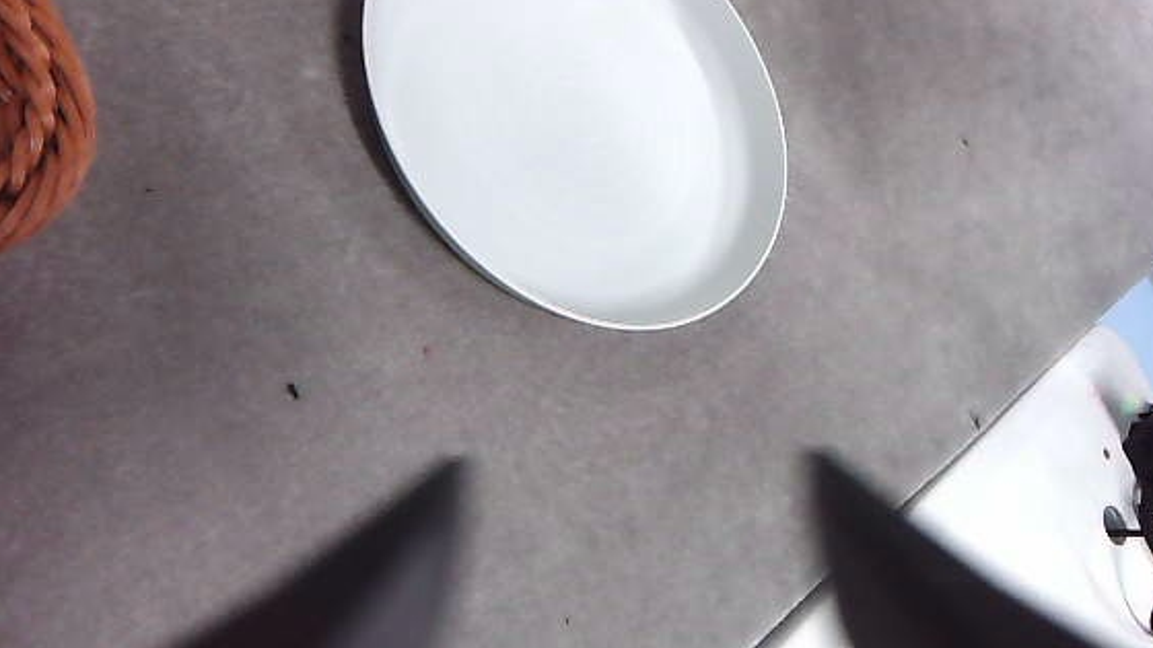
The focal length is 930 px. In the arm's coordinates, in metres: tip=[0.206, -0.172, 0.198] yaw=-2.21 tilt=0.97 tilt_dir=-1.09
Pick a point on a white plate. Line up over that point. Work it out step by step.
White plate: pixel (573, 99)
Where the gripper would land: (300, 617)
Offset right in the image ≈ 0.069 m
Offset up in the image ≈ 0.191 m
Image right, in the arm's axes = (cos(yaw), sin(yaw)) = (cos(-2.21), sin(-2.21)) = (-0.597, -0.803)
Image up, in the arm's axes = (-sin(yaw), cos(yaw)) = (0.803, -0.597)
Move = offset right · image right + offset up · image up = 0.069 · (-0.597, -0.803) + 0.191 · (0.803, -0.597) = (0.112, -0.169) m
Target = tip + move = (0.206, -0.172) + (0.112, -0.169) = (0.318, -0.341) m
Length of the move = √(0.112² + (-0.169)²) = 0.203 m
Lined up before the move (within 0.02 m)? 0.203 ≥ 0.02, so no
